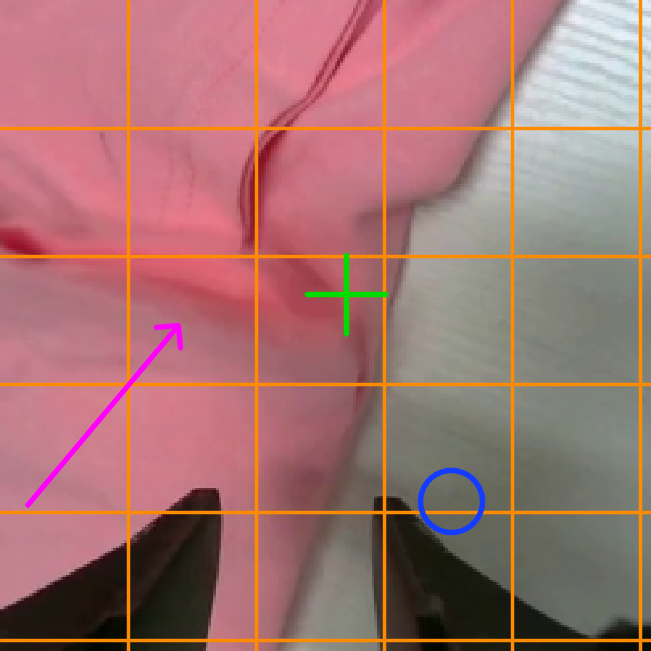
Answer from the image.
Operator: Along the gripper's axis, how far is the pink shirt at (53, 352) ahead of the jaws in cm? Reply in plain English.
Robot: Roughly 7.5 cm ahead of the tips.
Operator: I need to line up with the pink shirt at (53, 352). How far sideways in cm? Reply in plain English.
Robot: It's 7.8 cm to the left.
